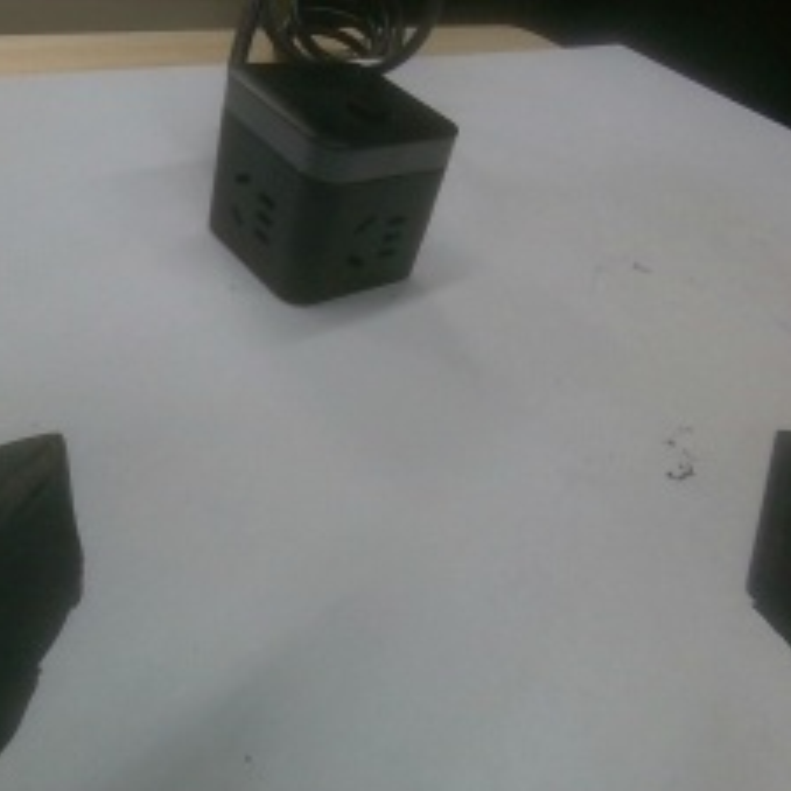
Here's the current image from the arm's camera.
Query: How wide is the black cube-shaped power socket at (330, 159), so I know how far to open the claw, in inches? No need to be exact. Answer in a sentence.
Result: A gripper closing on the black cube-shaped power socket at (330, 159) needs an opening of about 3 inches.
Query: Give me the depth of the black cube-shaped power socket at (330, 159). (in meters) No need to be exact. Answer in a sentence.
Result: The estimated depth of the black cube-shaped power socket at (330, 159) from the camera is 0.22 meters.
